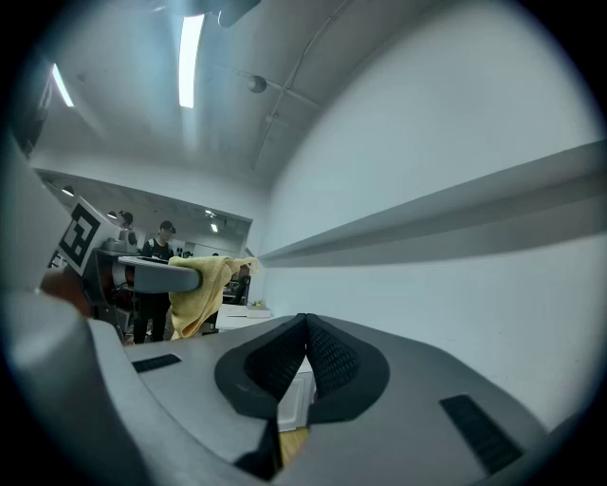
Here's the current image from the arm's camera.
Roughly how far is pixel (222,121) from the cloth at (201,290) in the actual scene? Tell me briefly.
About 252.1cm apart.
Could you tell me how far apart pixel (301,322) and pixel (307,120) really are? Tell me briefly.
Roughly 212.1cm.
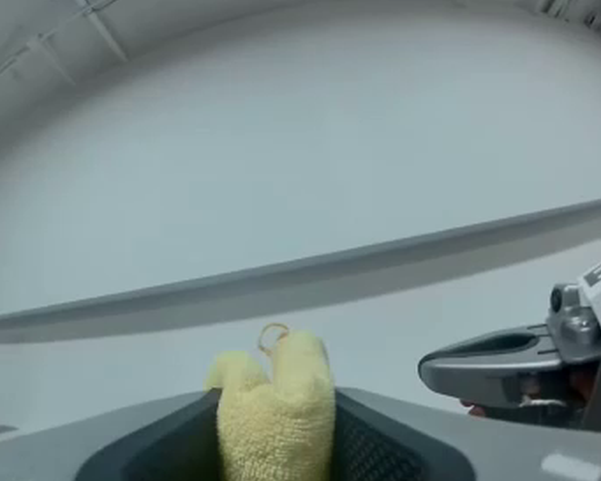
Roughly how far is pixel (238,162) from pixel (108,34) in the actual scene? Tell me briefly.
About 134.4cm apart.
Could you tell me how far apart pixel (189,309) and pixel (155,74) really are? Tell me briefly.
Roughly 133.5cm.
